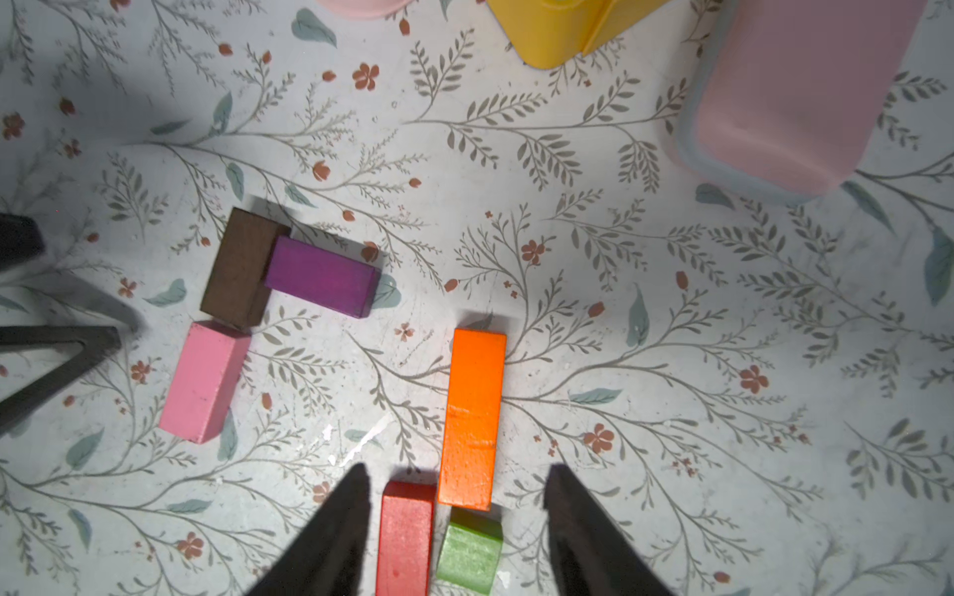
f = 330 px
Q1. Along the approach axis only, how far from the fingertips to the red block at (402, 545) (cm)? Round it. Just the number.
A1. 4

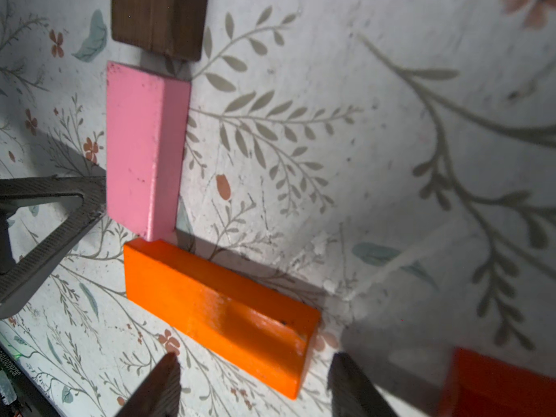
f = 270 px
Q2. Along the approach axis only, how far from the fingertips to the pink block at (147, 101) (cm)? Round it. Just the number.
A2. 4

